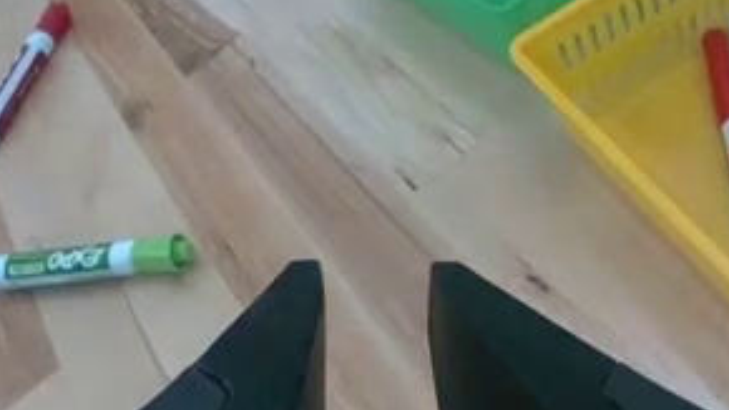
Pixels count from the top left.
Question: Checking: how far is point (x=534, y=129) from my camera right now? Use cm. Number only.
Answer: 36

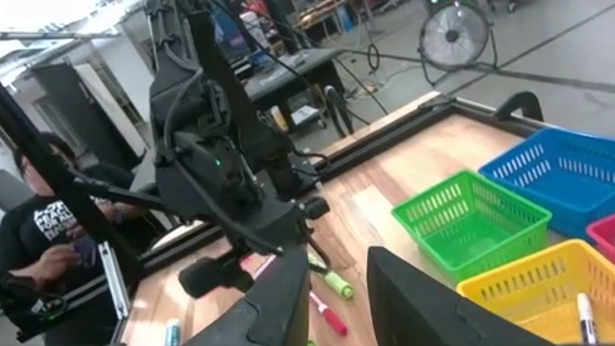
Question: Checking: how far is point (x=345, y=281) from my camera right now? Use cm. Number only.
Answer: 53

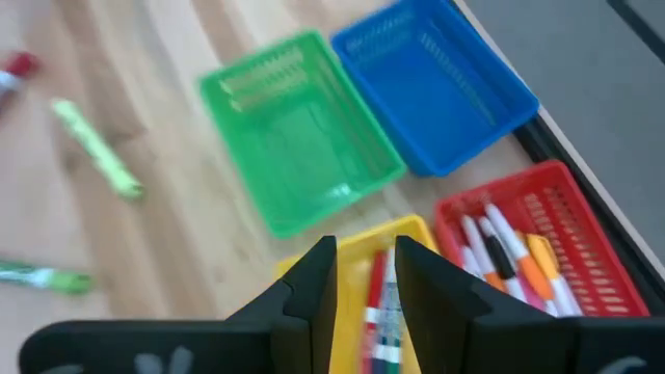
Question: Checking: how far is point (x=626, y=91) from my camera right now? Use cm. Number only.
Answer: 127

